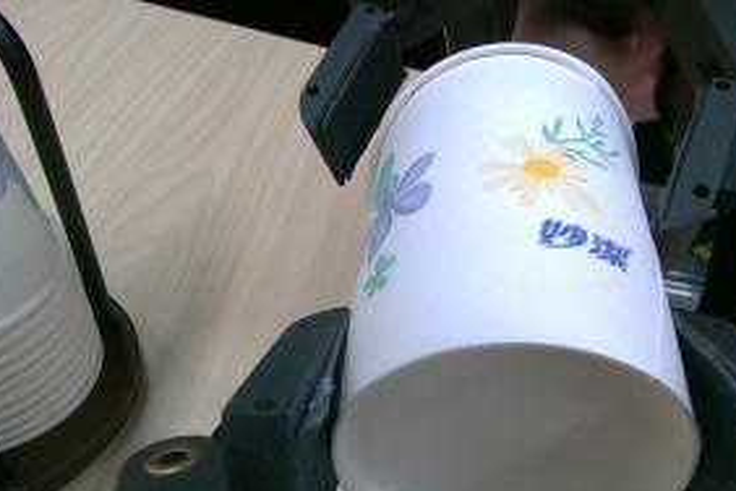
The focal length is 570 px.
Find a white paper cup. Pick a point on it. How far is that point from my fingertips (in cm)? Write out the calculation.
Where the fingertips would meet: pixel (500, 351), depth ≈ 11.4 cm
White paper cup: pixel (515, 445), depth ≈ 7.6 cm
Ahead = object depth - fingertip depth = 7.6 - 11.4 = -3.8 cm
Right of the fingertips ≈ -0.1 cm
Down from the fingertips ≈ 1.0 cm
Distance = sqrt(ahead^2 + right^2 + down^2) = sqrt((-3.8)^2 + (-0.1)^2 + 1.0^2) = 3.9 cm
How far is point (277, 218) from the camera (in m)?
0.305
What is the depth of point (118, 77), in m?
0.361
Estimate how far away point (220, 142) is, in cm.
33.8
